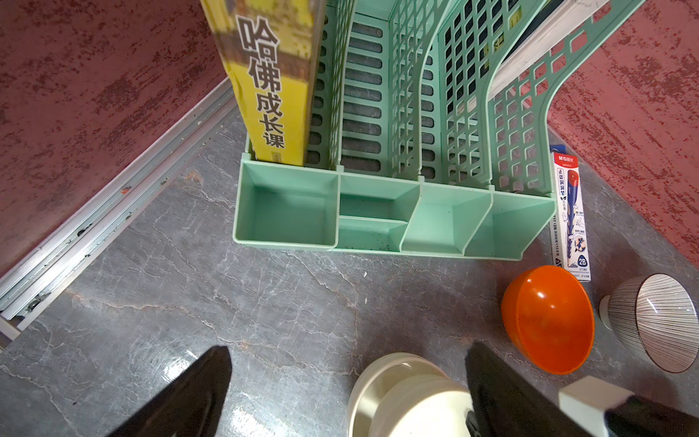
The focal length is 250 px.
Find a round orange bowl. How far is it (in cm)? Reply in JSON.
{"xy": [544, 307], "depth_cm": 33.6}
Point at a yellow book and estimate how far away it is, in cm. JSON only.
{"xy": [268, 34], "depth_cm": 9.5}
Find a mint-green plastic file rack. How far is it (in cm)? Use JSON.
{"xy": [411, 204], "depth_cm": 24.9}
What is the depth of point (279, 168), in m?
0.209
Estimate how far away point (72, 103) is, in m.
0.212
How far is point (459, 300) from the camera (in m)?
0.325
